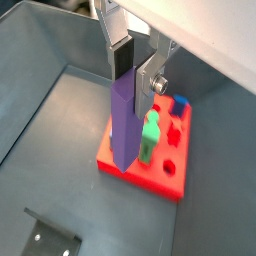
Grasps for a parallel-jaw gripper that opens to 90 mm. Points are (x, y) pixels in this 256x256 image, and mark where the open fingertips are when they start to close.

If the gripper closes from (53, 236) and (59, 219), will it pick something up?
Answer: Yes

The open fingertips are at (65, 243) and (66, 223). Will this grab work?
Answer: Yes

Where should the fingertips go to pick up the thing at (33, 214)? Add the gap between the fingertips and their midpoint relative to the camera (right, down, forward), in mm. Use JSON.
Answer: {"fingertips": [[51, 235], [58, 218]], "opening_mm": 29, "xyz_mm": [-161, 172, 357]}

